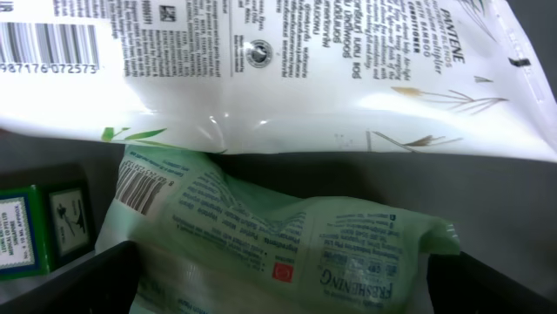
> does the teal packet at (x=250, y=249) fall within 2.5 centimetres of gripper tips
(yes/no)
Yes.
